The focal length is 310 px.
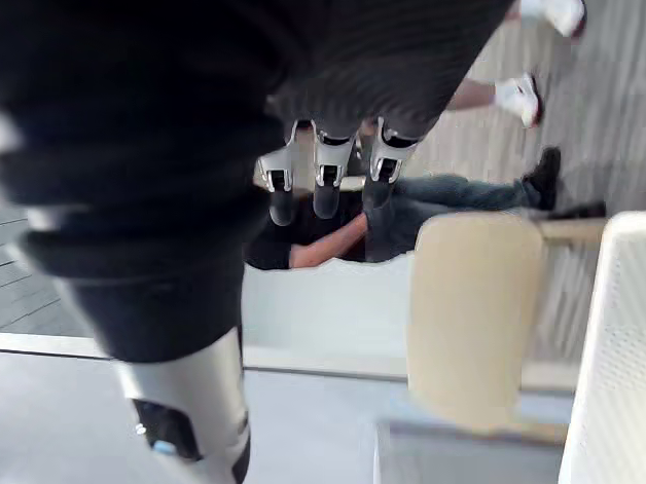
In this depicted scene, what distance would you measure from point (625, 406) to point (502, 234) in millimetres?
287

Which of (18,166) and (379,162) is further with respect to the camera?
(379,162)

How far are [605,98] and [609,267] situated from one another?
3.294ft

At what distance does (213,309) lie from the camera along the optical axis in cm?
6.1

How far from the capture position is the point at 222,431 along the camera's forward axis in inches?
2.72

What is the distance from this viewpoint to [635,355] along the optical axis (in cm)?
40.8

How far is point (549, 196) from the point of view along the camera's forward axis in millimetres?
1344

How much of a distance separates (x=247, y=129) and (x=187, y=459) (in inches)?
2.81

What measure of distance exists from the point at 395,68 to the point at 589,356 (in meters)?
0.531

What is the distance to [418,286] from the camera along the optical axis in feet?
2.152

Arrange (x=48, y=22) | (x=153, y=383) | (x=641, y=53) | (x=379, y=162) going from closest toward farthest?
(x=48, y=22), (x=153, y=383), (x=379, y=162), (x=641, y=53)

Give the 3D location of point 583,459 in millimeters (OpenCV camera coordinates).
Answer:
(364, 305, 426)

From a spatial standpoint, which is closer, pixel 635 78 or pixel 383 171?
pixel 383 171

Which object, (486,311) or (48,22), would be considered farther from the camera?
(486,311)

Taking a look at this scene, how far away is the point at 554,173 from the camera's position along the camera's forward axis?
134.4 centimetres

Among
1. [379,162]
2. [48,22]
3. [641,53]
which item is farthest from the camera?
[641,53]

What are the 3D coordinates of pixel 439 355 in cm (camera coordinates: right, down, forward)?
(24.3, 23.7, 65.2)

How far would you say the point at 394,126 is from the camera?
113 mm

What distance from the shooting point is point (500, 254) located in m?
0.555

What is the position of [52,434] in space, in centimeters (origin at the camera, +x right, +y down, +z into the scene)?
(-82.4, 58.7, 90.0)

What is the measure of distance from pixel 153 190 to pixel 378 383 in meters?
0.902

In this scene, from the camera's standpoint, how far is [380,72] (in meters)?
0.074

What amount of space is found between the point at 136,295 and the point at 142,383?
0.020 m
